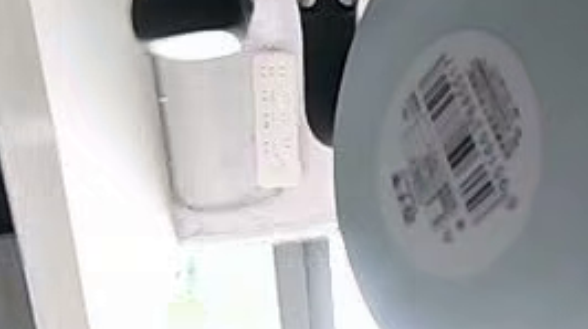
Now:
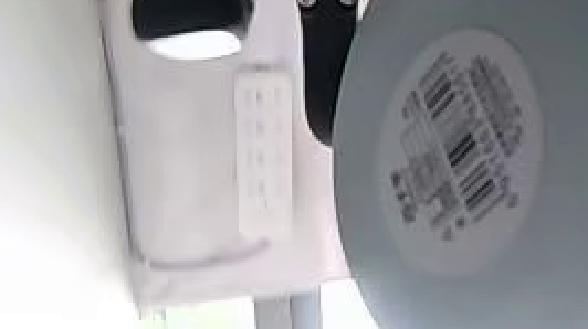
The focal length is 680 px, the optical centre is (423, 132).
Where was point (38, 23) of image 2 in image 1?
[112, 21]
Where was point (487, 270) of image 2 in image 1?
moved
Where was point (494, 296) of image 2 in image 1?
moved
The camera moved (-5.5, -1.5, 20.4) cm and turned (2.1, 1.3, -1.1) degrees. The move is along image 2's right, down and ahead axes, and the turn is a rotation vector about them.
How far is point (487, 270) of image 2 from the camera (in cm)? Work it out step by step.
Match in image 1: it moved, so can't triangulate
Depth by eye ≈ 10.1 cm
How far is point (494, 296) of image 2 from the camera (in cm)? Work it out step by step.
Match in image 1: it moved, so can't triangulate
Depth by eye ≈ 10.0 cm
